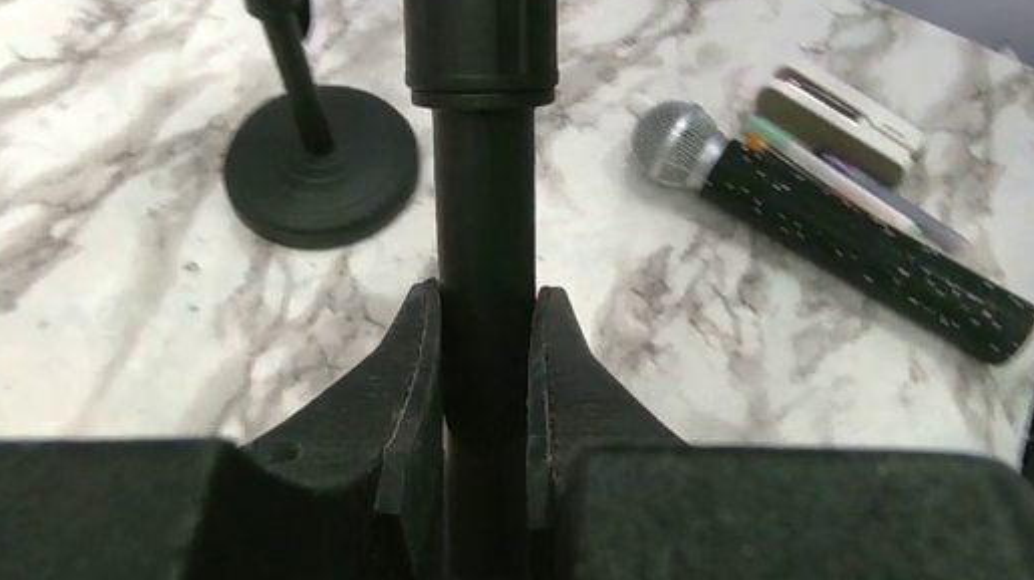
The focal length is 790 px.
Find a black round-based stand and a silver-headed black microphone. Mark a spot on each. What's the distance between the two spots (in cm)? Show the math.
Black round-based stand: at (306, 201), depth ≈ 43.3 cm
Silver-headed black microphone: at (683, 151), depth ≈ 44.2 cm
Gap across the image ≈ 21.1 cm
Depth gap = 44.2 - 43.3 = 0.9 cm
Distance = √(gap across the image² + depth gap²) = √(21.1² + 0.9²) = 21.1 cm
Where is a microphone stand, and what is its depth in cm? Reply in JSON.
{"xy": [322, 161], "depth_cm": 44.6}
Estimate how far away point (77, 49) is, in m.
0.505
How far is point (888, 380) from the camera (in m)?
0.416
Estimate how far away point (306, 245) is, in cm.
43.0
